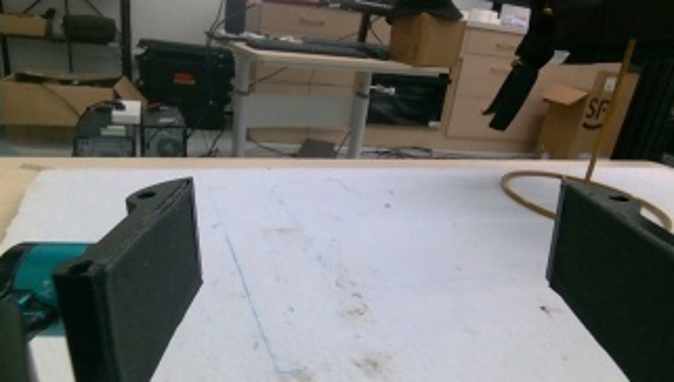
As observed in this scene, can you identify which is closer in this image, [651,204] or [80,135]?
[651,204]

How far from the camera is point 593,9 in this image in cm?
34.8

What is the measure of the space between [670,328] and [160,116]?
5.852 feet

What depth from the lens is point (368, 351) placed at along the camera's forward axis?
0.716 ft

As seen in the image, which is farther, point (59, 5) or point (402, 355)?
point (59, 5)

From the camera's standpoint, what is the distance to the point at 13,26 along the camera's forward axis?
2.372 meters

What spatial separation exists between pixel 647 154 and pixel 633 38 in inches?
109.12

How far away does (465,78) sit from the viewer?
9.599 feet

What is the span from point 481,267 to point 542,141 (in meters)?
3.091

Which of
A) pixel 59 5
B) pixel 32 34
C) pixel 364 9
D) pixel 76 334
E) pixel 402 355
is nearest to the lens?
pixel 76 334

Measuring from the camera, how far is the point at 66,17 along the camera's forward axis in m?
2.468

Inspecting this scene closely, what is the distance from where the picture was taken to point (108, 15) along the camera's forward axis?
2.729 metres

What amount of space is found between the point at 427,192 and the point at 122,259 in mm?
380

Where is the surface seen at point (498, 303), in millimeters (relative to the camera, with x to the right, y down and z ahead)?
(96, 66, 272)

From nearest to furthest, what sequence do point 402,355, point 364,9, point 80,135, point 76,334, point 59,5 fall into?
1. point 76,334
2. point 402,355
3. point 80,135
4. point 364,9
5. point 59,5

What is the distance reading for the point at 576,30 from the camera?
0.359 m

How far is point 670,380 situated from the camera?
0.230 feet

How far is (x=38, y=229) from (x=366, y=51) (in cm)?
156.3

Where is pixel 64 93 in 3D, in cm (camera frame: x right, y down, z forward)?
(-128.8, -46.1, 209.6)

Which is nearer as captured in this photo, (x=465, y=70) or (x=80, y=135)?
(x=80, y=135)

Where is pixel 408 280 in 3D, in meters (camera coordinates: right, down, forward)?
(0.044, 0.055, 0.281)

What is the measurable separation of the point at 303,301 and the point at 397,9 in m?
1.602

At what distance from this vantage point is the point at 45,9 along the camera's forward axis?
2.638 meters
